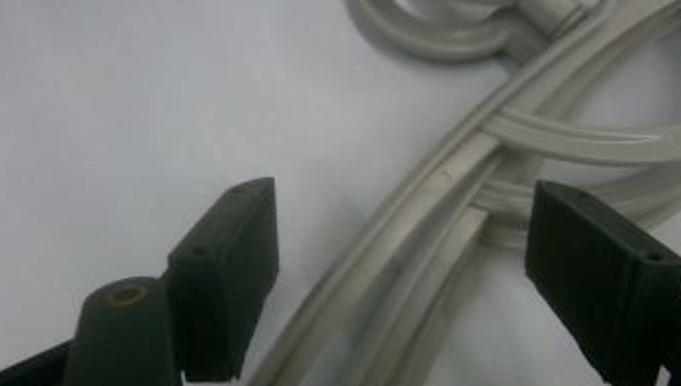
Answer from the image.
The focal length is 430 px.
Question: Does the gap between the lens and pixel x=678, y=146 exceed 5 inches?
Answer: No

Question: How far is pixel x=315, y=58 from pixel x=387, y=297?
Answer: Approx. 3.1 inches

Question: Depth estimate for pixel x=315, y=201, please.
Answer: Approx. 5.2 inches

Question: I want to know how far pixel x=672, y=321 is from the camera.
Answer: Approx. 2.5 inches

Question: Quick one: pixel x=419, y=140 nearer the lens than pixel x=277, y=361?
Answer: No

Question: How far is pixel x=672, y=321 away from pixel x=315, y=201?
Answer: Approx. 3.6 inches

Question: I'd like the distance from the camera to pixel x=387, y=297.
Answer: Approx. 4.9 inches

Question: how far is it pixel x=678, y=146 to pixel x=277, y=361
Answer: Approx. 4.0 inches

